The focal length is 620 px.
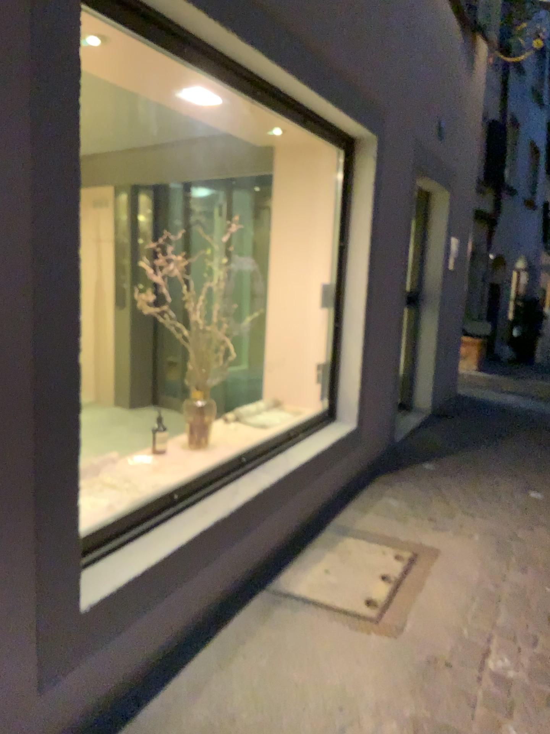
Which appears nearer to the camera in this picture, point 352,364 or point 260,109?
point 260,109

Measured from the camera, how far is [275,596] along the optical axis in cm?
245

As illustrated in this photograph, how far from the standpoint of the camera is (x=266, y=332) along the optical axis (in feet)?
12.8

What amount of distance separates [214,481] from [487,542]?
1453 millimetres

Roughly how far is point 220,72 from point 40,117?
1168mm

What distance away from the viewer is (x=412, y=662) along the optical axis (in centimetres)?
208

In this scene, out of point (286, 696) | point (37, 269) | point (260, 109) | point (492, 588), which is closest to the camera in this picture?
point (37, 269)

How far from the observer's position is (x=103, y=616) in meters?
1.78

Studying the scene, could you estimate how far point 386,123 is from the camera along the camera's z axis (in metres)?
3.75

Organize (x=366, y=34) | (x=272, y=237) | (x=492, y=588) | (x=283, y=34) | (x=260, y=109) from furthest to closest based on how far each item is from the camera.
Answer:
(x=272, y=237), (x=366, y=34), (x=260, y=109), (x=492, y=588), (x=283, y=34)

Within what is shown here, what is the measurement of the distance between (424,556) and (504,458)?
193cm

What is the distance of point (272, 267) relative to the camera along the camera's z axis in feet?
12.6

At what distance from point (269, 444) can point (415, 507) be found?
1.00 metres

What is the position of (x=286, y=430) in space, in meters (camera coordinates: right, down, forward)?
(0.07, 0.37, 3.25)

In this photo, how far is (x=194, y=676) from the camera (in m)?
1.94

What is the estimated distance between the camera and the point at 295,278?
3803 millimetres

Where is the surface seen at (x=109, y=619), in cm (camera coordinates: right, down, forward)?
(-48, 76, 180)

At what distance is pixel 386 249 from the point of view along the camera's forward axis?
3.97 metres

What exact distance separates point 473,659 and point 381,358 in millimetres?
2273

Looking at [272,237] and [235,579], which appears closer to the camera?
[235,579]

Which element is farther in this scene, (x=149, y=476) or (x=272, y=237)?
(x=272, y=237)

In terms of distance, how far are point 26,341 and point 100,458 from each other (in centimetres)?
133

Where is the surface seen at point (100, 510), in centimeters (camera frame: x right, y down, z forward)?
(-58, 51, 207)
